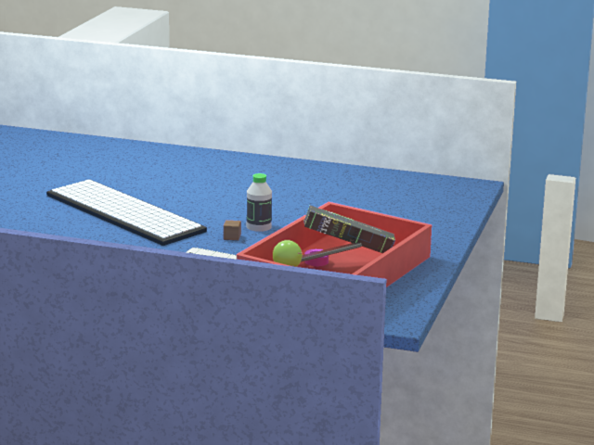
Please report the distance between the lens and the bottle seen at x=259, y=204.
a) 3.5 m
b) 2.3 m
a)
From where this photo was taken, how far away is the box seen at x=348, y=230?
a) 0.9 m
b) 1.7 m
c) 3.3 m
c)
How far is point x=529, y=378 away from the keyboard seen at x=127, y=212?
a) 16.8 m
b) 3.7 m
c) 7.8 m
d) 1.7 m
d)
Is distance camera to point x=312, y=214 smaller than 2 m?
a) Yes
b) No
b)
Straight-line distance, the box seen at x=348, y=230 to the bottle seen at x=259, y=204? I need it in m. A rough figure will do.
0.3 m
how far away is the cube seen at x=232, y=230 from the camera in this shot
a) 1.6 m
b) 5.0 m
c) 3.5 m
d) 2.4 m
c)
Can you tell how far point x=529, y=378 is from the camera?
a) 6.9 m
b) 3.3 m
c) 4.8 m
c)
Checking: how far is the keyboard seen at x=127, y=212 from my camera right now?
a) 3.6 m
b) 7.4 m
a)
